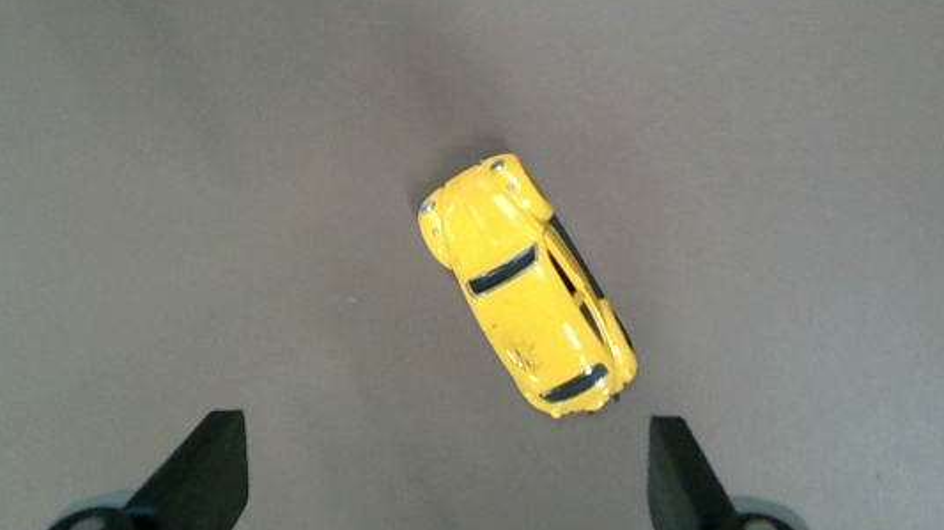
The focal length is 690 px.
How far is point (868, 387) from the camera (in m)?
0.265
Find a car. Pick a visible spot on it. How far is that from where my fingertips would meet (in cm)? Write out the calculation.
Where the fingertips would meet: at (453, 429), depth ≈ 16.4 cm
Car: at (526, 307), depth ≈ 24.2 cm
Ahead = object depth - fingertip depth = 24.2 - 16.4 = 7.8 cm
Right of the fingertips ≈ 2.1 cm
Down from the fingertips ≈ -1.5 cm
Total distance = √(ahead² + right² + down²) = √(7.8² + 2.1² + (-1.5)²) = 8.2 cm
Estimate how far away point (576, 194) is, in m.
0.269
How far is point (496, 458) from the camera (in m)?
0.288
